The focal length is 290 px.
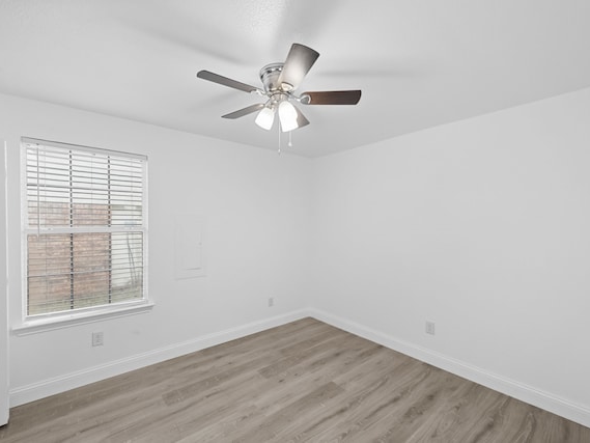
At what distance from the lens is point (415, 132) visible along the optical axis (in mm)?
3150

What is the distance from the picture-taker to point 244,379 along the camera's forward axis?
2.70 meters

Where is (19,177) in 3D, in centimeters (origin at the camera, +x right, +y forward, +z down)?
(-221, 233, -35)

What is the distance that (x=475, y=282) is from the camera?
2701mm

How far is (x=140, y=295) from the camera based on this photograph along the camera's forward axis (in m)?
2.97

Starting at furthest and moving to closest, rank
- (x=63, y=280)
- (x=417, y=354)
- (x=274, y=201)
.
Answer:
(x=274, y=201)
(x=417, y=354)
(x=63, y=280)

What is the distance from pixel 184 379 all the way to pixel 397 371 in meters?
2.04

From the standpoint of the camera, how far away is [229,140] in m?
3.50

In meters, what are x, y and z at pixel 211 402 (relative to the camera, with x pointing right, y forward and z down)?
(-0.68, 2.37, 1.47)

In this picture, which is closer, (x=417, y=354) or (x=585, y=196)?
(x=585, y=196)

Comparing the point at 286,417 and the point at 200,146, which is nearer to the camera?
the point at 286,417

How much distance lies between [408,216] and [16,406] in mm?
3867

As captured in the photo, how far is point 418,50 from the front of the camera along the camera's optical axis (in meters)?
1.66

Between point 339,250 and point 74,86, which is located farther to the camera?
point 339,250

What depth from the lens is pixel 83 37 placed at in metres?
1.56

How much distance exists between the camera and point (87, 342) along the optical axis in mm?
2596

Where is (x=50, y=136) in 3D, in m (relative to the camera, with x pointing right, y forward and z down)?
(-2.05, 2.43, -0.71)

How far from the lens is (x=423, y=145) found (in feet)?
10.1

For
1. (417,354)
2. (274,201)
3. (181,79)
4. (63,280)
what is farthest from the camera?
(274,201)

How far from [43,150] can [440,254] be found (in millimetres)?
3748

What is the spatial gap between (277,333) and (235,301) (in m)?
0.69

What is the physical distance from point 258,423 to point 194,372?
38.4 inches

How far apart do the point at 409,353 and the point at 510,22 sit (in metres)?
2.97
